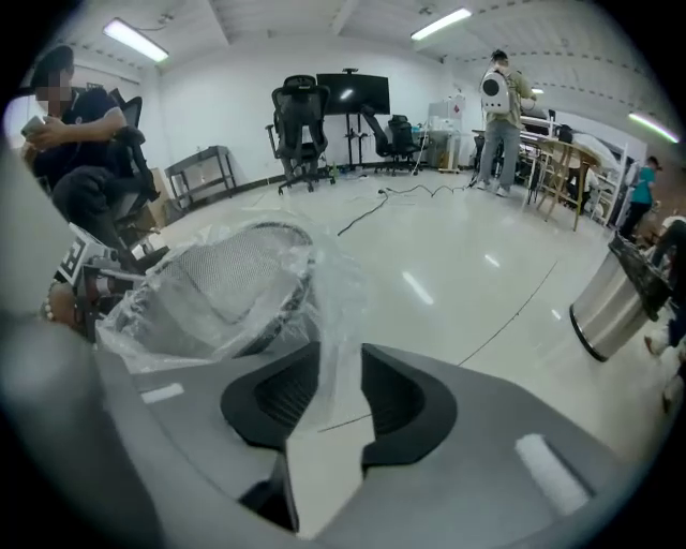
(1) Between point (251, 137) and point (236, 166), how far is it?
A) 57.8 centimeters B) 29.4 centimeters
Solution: A
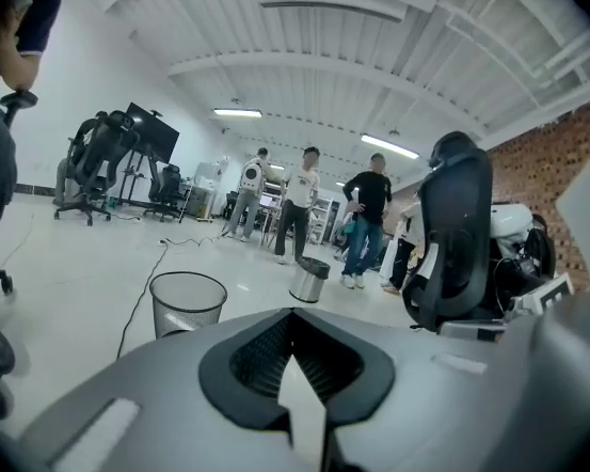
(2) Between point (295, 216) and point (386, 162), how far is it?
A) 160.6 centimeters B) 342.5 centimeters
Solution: B
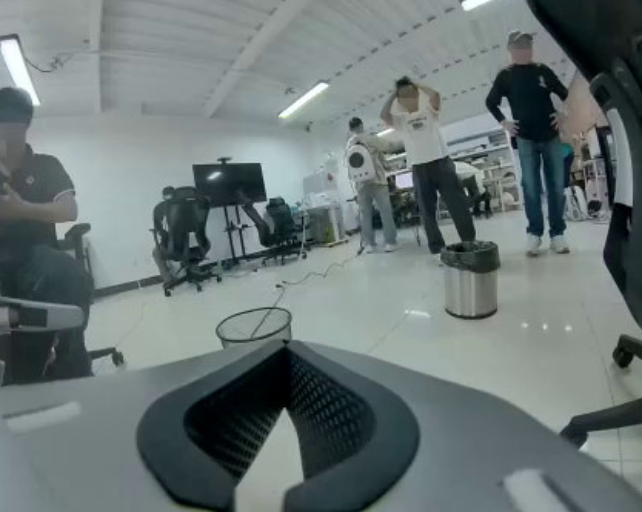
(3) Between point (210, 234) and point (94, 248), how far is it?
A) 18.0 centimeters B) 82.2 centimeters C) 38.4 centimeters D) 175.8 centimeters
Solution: D
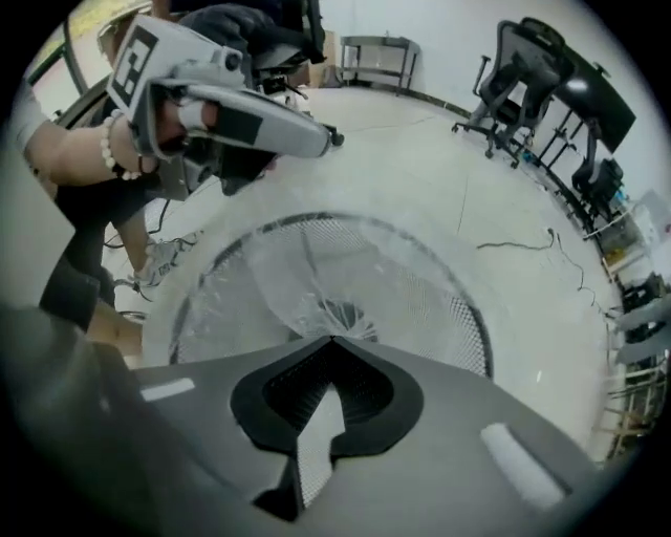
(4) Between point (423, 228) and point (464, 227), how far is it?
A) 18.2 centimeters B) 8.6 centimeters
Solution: A
